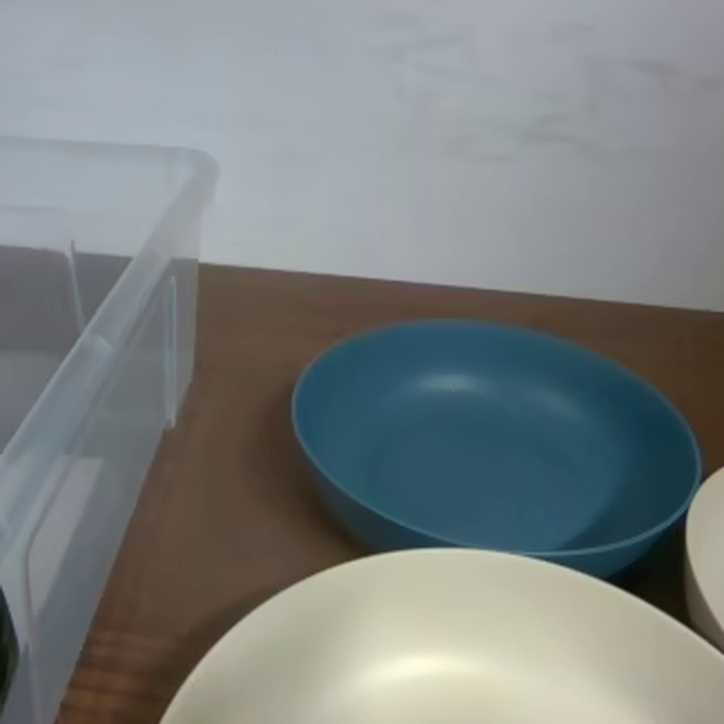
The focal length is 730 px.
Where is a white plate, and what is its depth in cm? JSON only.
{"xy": [444, 653], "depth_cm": 28.1}
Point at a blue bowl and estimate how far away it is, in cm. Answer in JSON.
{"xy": [488, 442], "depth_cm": 42.1}
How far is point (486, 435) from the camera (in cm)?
42.7
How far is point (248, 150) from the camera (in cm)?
58.5
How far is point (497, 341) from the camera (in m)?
0.448
